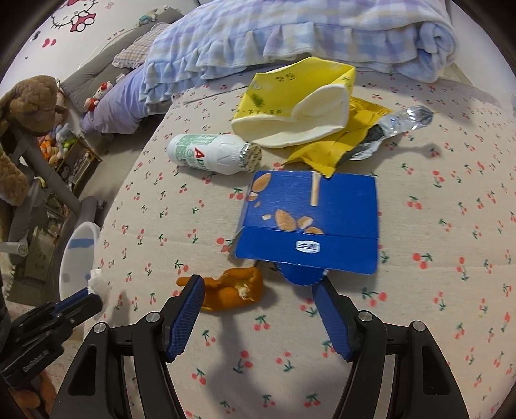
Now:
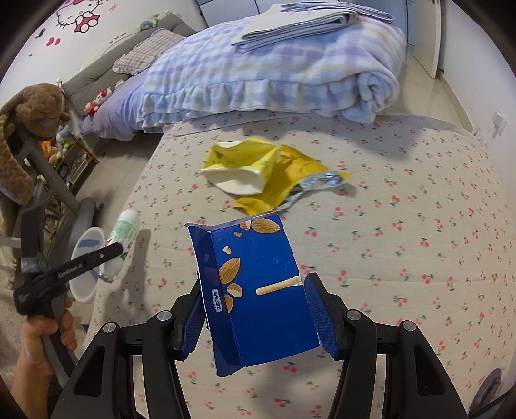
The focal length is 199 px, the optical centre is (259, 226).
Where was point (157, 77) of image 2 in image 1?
[162, 45]
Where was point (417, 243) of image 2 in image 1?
[509, 218]
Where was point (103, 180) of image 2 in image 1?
[106, 178]
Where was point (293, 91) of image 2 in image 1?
[345, 36]
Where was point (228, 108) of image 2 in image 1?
[260, 57]
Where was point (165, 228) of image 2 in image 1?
[176, 212]
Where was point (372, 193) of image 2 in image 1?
[459, 157]
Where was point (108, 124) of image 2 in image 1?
[109, 116]
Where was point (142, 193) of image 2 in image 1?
[144, 170]
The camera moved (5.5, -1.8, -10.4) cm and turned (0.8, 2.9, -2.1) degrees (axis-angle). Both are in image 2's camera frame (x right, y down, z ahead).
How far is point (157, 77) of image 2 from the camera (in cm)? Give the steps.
Same point in image 1: (162, 45)
Lens distortion: too large to triangulate
Depth: about 35.9 cm
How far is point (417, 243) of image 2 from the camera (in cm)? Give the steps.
Same point in image 1: (509, 218)
Lens distortion: too large to triangulate
Depth: about 18.6 cm
